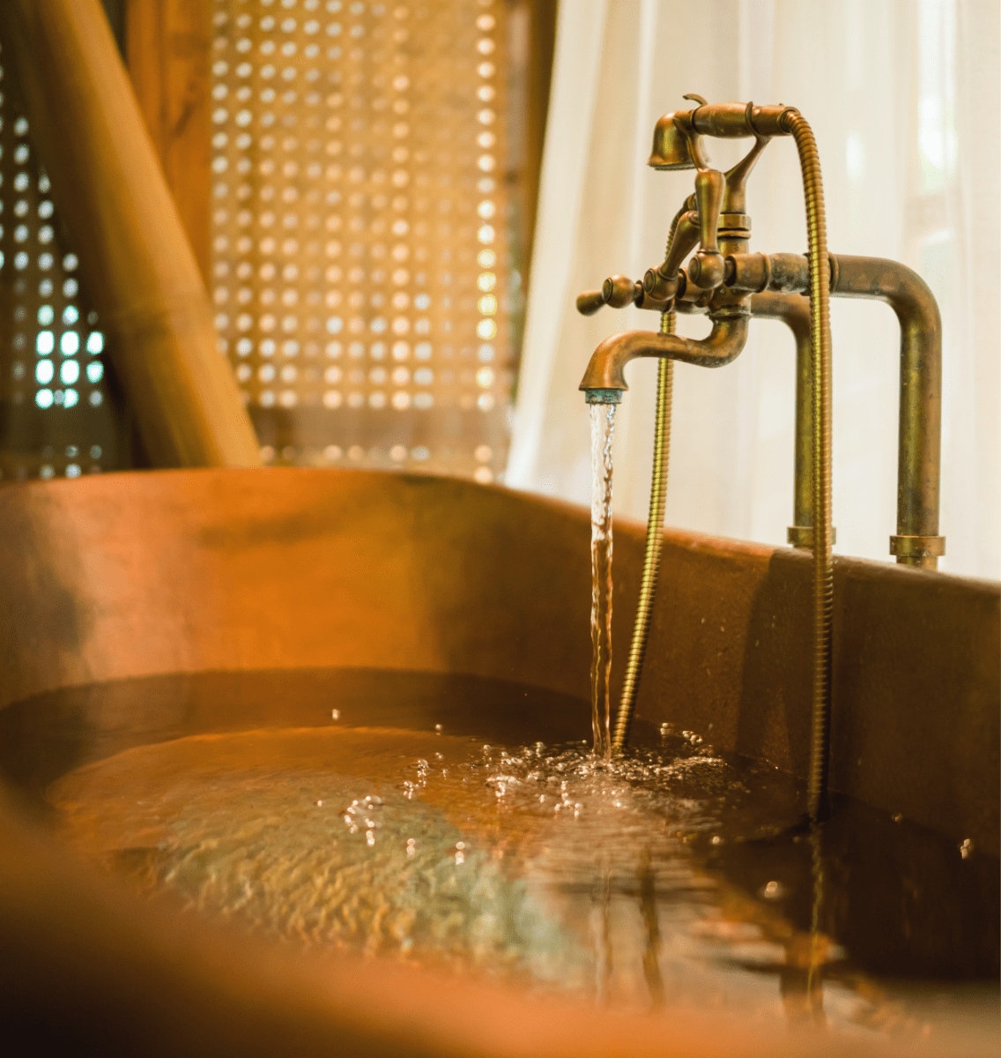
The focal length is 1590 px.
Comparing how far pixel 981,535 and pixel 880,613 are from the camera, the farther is pixel 981,535.
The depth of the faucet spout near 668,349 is 1183 millimetres.
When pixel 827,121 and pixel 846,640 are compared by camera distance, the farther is pixel 827,121.
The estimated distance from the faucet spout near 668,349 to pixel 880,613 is 247 millimetres.
